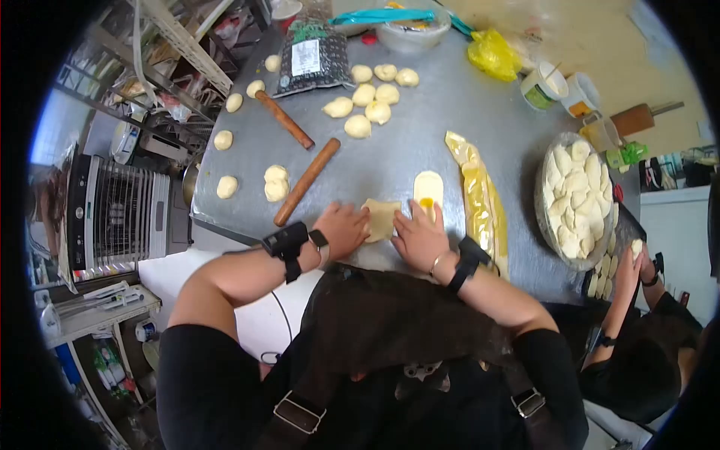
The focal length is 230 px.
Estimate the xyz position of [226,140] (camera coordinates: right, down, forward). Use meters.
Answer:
(-0.384, -0.218, 0.477)

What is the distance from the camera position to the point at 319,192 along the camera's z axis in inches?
20.13

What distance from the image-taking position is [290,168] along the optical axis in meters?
0.509

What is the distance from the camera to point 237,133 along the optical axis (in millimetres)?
501

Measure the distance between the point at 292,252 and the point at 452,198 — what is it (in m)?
0.369

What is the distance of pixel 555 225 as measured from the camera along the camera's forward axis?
0.523 meters

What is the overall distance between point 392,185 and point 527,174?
375mm

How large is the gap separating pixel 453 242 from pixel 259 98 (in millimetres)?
611

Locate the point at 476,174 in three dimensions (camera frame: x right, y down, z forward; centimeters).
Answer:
(22.5, -11.4, 47.8)

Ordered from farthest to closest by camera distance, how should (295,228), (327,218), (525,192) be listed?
(525,192) > (327,218) > (295,228)

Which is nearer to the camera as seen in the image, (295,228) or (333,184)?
(295,228)

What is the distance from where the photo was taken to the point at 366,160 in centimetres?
51.8

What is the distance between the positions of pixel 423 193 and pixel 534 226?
33.4 centimetres

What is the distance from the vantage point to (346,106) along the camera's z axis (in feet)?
1.614

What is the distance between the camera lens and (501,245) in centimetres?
48.3

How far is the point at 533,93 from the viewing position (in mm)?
483

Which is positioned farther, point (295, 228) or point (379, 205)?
point (379, 205)

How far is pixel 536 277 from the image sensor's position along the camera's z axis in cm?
52.5

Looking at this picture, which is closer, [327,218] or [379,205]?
[327,218]

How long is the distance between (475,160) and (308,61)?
455 mm

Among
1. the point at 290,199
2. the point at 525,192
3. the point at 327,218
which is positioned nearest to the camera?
the point at 327,218

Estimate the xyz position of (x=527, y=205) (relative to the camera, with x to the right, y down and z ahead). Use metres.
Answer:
(0.407, -0.053, 0.524)

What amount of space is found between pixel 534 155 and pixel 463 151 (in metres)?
0.245
